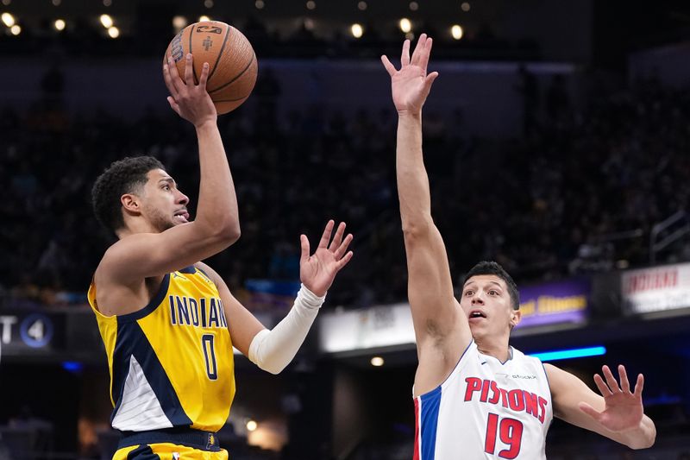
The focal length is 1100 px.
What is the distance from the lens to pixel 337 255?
179 inches

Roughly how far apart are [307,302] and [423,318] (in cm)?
48

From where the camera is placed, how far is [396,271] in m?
17.8

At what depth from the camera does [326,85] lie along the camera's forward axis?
24.3 m

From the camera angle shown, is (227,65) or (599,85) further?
(599,85)

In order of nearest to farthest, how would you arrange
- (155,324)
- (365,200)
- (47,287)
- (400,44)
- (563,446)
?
(155,324) → (563,446) → (47,287) → (365,200) → (400,44)

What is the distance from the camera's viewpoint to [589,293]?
46.8 ft

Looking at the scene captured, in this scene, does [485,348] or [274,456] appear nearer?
[485,348]

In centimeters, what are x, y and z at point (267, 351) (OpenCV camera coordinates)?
(-32, 50, 453)

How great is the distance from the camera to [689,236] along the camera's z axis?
14.4m

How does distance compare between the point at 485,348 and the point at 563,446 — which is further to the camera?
the point at 563,446

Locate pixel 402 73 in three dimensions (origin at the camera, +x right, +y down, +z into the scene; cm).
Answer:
(23, -63, 441)

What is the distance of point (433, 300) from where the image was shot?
14.1ft

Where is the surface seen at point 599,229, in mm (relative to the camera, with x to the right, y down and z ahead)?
(3812, -13, 16531)

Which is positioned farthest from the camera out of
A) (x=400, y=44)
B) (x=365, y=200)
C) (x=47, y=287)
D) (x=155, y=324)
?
(x=400, y=44)

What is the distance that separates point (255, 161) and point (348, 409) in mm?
5170

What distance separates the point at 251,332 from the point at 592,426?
1.49m

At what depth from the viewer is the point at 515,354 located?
477 cm

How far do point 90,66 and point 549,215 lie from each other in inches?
443

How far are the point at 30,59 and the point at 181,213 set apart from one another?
21008mm

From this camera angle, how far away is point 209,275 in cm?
470

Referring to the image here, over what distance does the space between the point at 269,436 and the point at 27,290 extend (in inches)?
226

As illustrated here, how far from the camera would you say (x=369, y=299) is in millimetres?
17625
